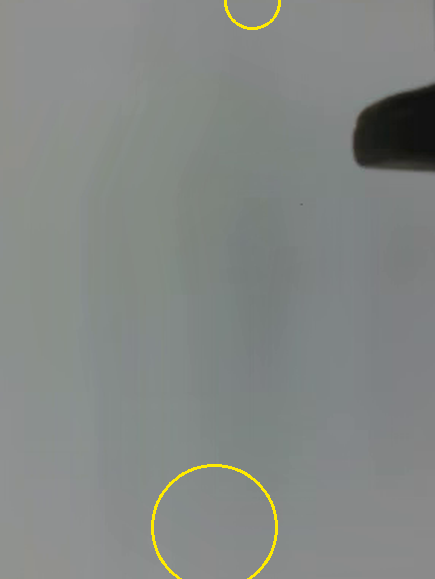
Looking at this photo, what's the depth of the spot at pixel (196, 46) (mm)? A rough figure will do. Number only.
500
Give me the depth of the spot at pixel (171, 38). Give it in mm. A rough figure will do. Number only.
506
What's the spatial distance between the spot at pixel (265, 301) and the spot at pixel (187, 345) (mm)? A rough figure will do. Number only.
52
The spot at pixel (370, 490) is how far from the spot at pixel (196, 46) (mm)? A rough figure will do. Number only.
248
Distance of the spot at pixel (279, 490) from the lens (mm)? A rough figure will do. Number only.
484
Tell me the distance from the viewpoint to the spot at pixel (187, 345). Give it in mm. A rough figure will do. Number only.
506
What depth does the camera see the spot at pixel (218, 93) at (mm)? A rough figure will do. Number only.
494
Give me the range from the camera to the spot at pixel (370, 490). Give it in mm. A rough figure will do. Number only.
463
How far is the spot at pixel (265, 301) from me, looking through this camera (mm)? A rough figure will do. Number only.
485
